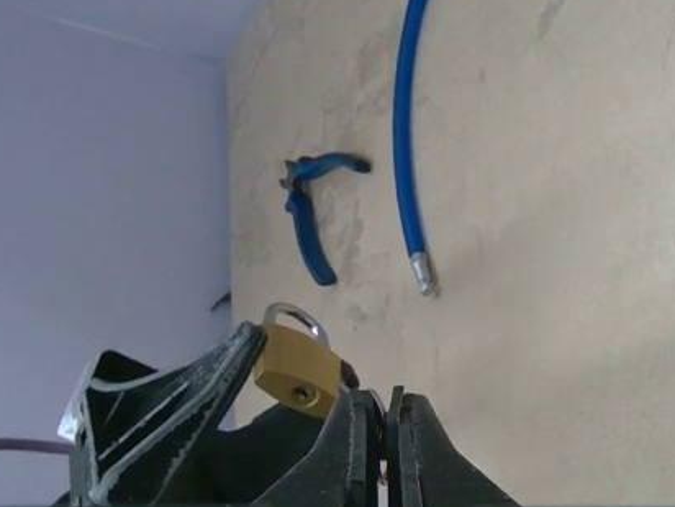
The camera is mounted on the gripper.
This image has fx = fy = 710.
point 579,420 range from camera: 36.0cm
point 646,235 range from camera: 33.6cm
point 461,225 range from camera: 46.7cm
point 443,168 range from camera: 49.3cm
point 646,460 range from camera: 32.0cm
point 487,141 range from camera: 45.3cm
